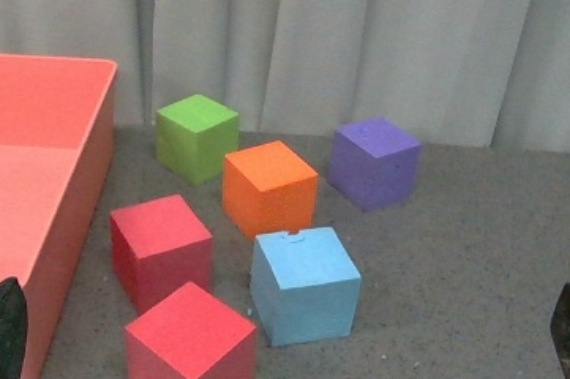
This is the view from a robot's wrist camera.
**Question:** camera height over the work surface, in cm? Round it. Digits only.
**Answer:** 35

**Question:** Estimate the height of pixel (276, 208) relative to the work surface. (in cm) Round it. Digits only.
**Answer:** 4

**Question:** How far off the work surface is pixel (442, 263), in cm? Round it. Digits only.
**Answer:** 0

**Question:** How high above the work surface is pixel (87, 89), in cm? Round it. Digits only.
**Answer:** 7

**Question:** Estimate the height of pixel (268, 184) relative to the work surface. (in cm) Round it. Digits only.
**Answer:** 6

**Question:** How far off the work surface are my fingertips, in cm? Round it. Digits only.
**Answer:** 28

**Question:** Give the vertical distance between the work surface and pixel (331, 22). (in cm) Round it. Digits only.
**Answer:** 14

